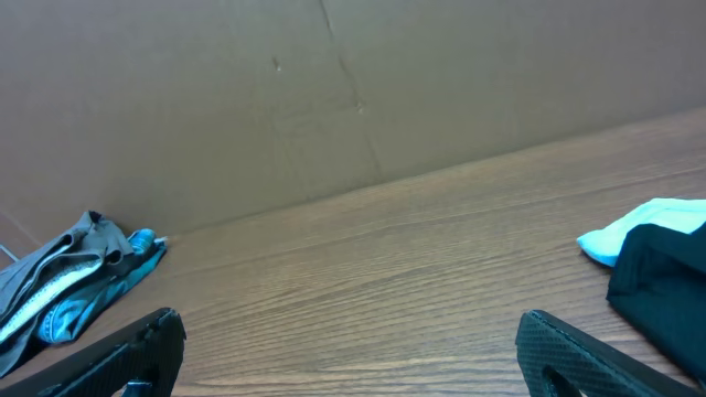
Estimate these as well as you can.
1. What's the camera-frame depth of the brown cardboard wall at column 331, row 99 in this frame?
60cm.
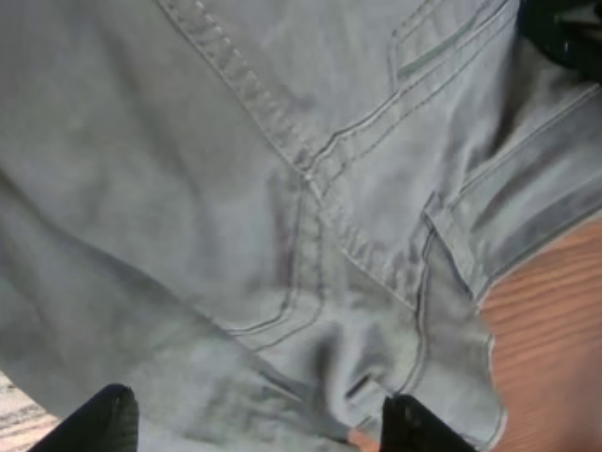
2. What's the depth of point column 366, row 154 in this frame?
21cm.
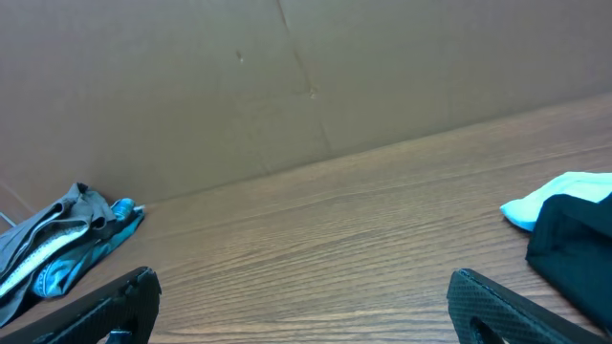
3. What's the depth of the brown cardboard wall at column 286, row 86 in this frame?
60cm.
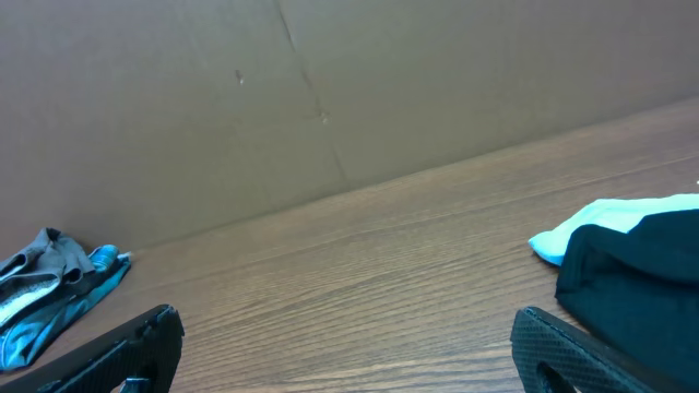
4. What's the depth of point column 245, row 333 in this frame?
40cm.
